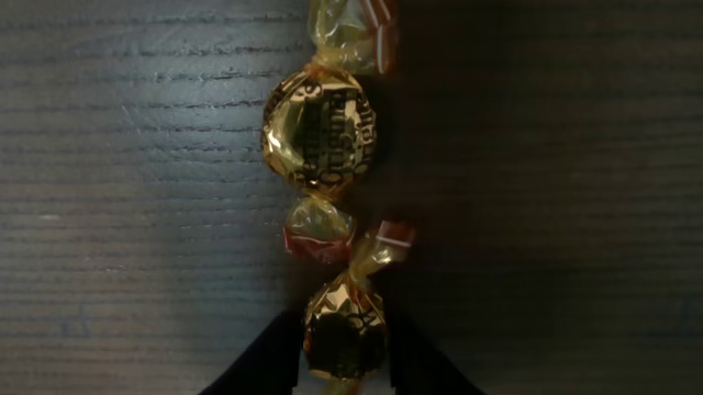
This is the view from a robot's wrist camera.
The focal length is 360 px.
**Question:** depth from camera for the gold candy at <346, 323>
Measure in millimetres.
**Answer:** 78 millimetres

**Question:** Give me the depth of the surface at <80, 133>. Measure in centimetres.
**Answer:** 8.5 centimetres

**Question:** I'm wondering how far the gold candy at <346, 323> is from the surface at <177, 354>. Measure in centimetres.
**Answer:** 5.7 centimetres

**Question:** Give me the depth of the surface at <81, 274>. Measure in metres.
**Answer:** 0.096 metres

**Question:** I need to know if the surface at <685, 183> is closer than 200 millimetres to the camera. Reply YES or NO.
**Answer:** YES

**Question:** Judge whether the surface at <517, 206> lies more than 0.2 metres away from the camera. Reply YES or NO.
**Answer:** NO

